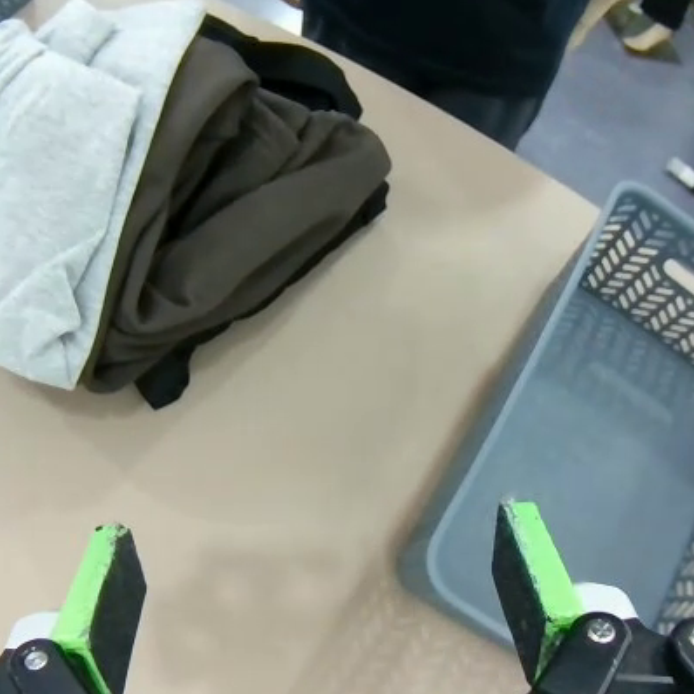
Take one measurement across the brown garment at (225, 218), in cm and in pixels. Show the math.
Actual span ≈ 19.9 cm
Endpoints: (130, 383), (293, 102)
Apparent span = √((293 - 130)² + (383 - 102)²) = 325 px
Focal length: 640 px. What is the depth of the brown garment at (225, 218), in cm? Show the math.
Depth = focal length × actual span / apparent span = 640 × 19.9 / 325 = 39.2 cm
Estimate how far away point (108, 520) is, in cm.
39.8
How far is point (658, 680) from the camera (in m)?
0.08
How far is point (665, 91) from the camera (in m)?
1.90
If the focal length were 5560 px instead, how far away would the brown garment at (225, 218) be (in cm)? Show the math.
Depth = focal length × actual span / apparent span = 5560 × 19.9 / 325 = 340.4 cm
